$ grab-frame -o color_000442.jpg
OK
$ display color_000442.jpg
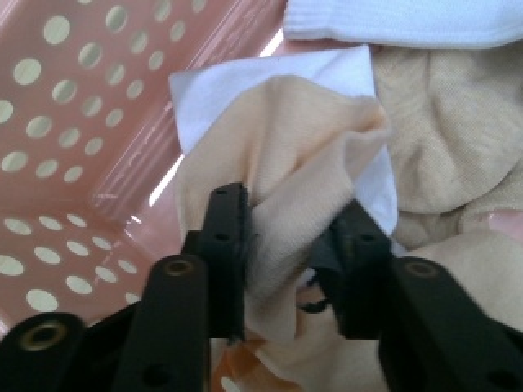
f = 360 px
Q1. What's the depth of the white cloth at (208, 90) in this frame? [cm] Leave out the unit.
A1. 14.8

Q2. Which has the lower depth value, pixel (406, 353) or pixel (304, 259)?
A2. pixel (406, 353)

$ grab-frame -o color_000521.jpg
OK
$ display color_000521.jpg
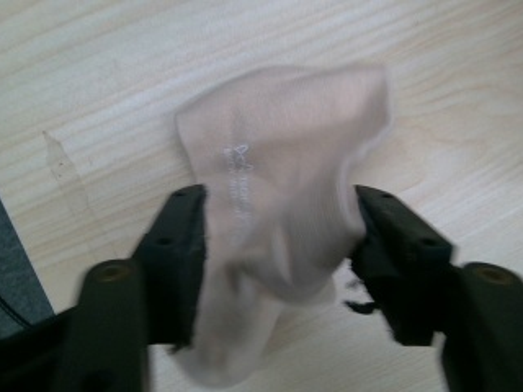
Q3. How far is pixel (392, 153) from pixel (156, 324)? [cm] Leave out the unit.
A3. 12.6

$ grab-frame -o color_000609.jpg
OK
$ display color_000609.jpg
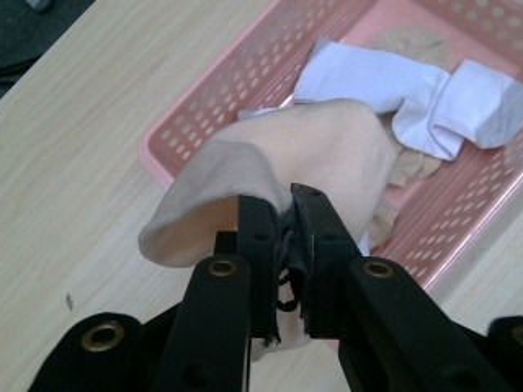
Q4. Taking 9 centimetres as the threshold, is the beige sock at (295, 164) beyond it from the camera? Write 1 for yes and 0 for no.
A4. 1

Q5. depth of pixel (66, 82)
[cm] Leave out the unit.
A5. 36.8

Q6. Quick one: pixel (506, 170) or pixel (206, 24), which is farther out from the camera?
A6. pixel (206, 24)

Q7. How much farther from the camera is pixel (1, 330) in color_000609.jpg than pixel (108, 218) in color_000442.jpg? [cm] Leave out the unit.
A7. 15.7

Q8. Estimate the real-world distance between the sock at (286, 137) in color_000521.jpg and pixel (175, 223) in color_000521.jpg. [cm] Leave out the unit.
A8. 6.9

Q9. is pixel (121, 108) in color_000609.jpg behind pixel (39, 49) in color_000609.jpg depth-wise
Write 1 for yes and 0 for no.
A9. 0

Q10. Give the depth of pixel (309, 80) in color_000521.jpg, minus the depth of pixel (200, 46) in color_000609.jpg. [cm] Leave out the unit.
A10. -21.7

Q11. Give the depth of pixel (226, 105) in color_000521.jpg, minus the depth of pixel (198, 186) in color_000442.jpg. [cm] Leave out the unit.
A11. 3.2

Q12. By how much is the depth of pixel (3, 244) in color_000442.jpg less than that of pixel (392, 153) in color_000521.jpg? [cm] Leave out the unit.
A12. 5.3

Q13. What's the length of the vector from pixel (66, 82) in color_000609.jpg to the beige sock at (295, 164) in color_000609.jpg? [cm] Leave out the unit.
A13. 33.2

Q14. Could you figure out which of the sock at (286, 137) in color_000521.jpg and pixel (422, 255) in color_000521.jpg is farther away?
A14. sock at (286, 137) in color_000521.jpg

